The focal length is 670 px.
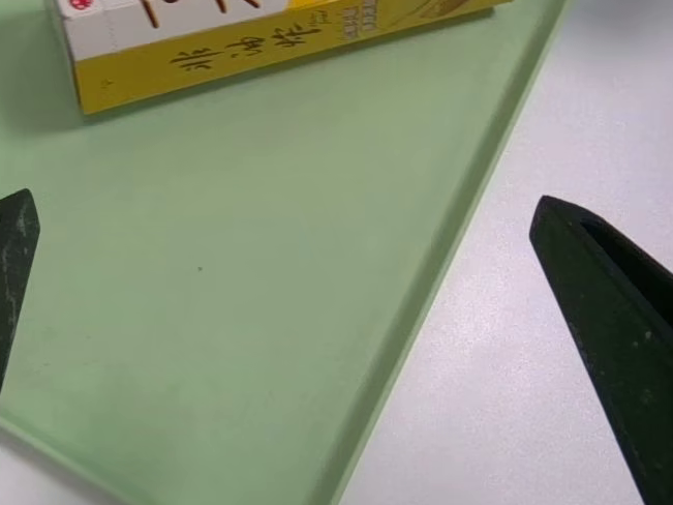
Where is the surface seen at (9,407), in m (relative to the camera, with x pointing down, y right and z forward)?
(0.056, -0.118, 0.227)

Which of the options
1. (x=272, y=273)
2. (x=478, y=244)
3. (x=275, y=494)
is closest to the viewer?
(x=275, y=494)

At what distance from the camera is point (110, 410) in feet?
0.78

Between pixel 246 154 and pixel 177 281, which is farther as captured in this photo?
pixel 246 154

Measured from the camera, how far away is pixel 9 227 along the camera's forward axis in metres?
0.10

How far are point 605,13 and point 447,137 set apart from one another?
0.12 meters

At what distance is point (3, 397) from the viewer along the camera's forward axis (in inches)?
8.96

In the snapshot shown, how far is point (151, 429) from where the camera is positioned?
23.9 cm

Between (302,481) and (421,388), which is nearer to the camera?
(302,481)

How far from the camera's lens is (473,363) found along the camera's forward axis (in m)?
0.28

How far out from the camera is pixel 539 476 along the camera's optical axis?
0.28 meters

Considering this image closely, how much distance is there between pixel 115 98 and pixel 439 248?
0.15m

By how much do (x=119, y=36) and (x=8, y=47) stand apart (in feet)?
0.26

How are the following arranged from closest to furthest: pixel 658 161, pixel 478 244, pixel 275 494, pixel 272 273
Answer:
pixel 275 494
pixel 272 273
pixel 478 244
pixel 658 161

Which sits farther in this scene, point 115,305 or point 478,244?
point 478,244

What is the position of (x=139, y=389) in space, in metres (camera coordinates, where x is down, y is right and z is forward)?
(0.051, -0.074, 0.242)

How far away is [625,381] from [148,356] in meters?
0.18

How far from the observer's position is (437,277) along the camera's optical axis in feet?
0.93

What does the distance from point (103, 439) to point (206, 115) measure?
0.14 meters

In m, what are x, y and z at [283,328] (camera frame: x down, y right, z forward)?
(0.030, -0.022, 0.265)

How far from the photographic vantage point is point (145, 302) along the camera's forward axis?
25.2cm

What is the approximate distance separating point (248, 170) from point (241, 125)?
2.1 cm

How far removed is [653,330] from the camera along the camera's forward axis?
0.312 feet
